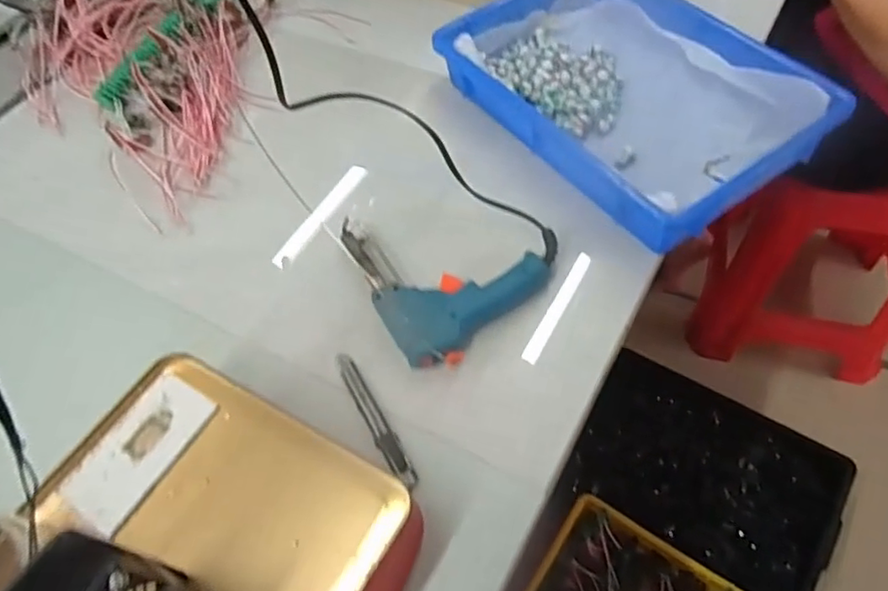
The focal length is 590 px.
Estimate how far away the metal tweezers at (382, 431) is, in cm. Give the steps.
Opposite edges: (337, 356), (414, 491)
True span across the line of sight ~ 12.7 cm
Span in the image = sqrt((414 - 337)**2 + (491 - 356)**2) = 155 px
Depth = focal length * true span / span in the image = 590 * 12.7 / 155 = 48.3 cm
